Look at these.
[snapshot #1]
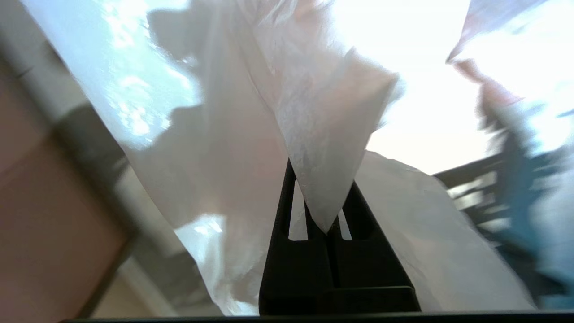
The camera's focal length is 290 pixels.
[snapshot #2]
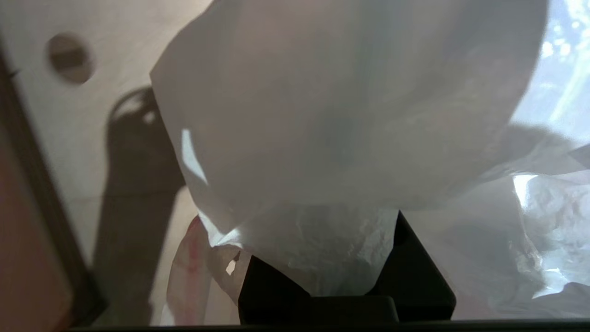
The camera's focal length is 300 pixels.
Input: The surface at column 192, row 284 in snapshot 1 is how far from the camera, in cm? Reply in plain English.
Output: The scene depth at the surface at column 192, row 284 in snapshot 1 is 71.3 centimetres.
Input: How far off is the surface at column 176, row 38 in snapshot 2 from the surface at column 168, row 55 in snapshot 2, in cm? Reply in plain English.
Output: The distance separating the surface at column 168, row 55 in snapshot 2 and the surface at column 176, row 38 in snapshot 2 is roughly 2.5 centimetres.
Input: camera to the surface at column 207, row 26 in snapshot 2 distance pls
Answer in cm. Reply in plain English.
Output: From the lens, the surface at column 207, row 26 in snapshot 2 is about 36.5 centimetres away.
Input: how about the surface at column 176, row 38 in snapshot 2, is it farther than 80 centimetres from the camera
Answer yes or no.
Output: no
